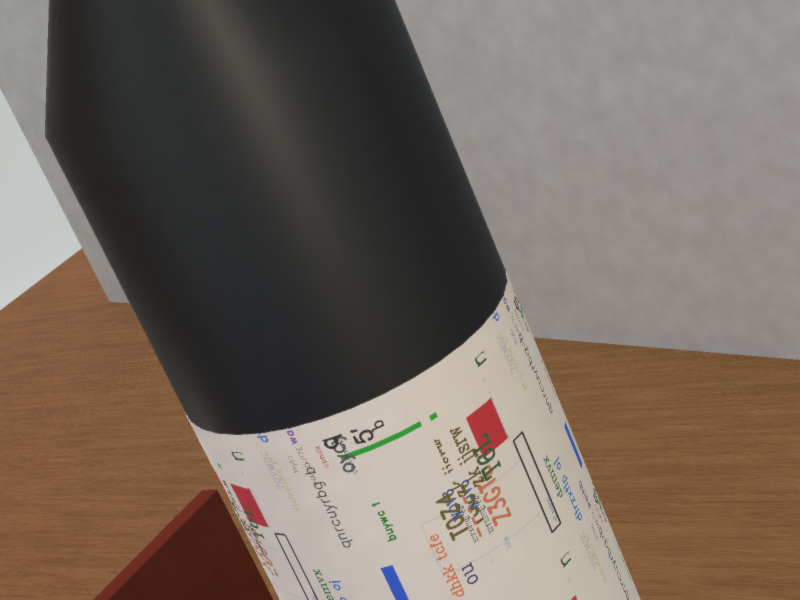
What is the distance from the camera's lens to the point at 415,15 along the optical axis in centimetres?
379.0

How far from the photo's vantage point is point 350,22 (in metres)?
0.355

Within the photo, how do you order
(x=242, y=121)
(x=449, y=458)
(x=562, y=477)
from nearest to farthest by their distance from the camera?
(x=242, y=121) < (x=449, y=458) < (x=562, y=477)

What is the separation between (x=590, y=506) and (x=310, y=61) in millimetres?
142

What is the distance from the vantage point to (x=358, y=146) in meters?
0.356

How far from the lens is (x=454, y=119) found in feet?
12.776

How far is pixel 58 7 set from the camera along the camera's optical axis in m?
0.361

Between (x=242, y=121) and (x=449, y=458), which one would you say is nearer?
(x=242, y=121)

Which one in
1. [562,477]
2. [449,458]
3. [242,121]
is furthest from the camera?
[562,477]

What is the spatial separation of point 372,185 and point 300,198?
0.68 inches

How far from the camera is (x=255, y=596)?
5.195ft

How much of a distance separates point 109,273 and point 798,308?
292.8 centimetres

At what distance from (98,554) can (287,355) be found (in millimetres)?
3759

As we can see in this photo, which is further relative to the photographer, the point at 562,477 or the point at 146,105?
the point at 562,477

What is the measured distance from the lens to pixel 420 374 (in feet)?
1.220

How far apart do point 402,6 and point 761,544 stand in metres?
1.555

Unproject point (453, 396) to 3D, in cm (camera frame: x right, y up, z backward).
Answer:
(1.2, -2.2, -37.7)

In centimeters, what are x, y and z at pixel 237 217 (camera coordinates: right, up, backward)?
(-3.5, 1.8, -35.2)

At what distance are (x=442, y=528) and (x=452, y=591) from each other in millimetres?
17

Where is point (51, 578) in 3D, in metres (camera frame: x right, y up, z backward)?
(-0.854, -0.682, -3.987)

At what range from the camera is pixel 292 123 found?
34.8cm

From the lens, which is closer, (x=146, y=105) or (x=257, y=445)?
(x=146, y=105)

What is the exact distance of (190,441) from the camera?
4.406 meters
